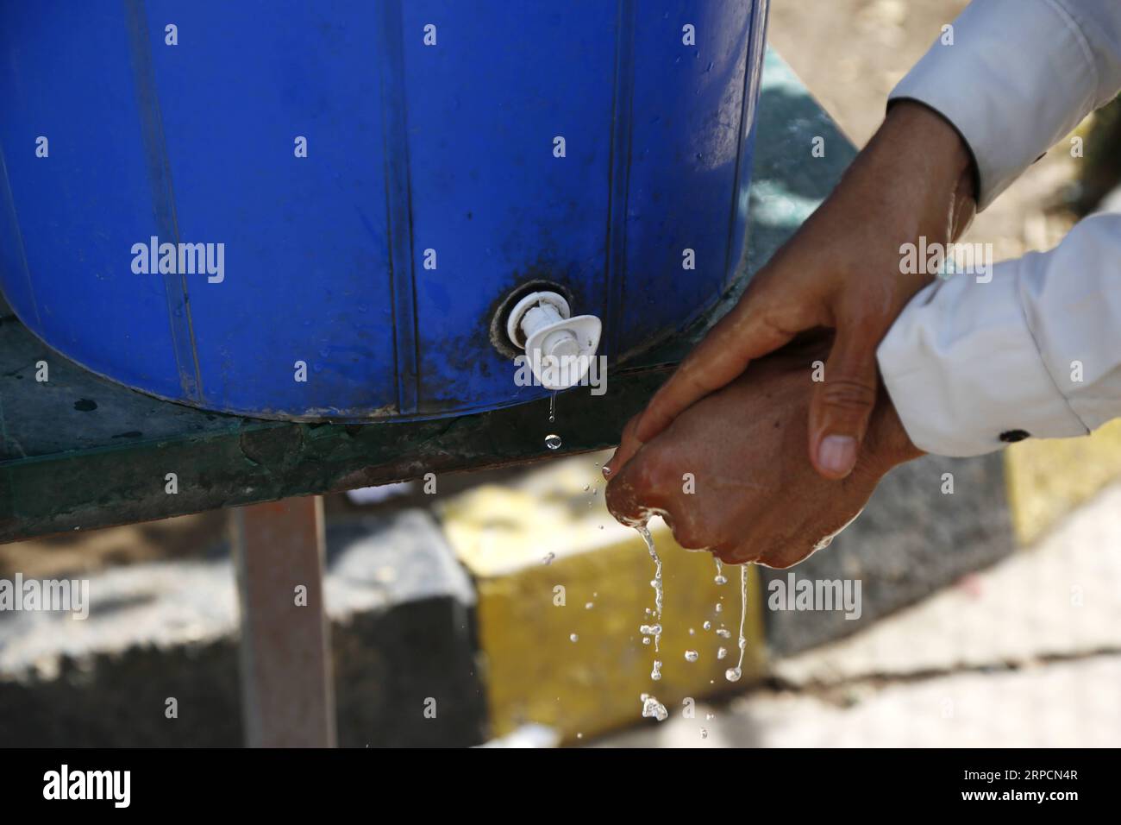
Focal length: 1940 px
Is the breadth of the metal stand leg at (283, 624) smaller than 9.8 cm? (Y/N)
Y
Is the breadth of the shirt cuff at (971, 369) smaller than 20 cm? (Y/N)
Y
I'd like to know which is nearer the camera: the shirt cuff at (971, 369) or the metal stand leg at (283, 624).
The shirt cuff is closer.
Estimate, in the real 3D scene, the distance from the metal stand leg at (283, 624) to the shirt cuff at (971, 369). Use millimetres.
Roughly 637 mm.
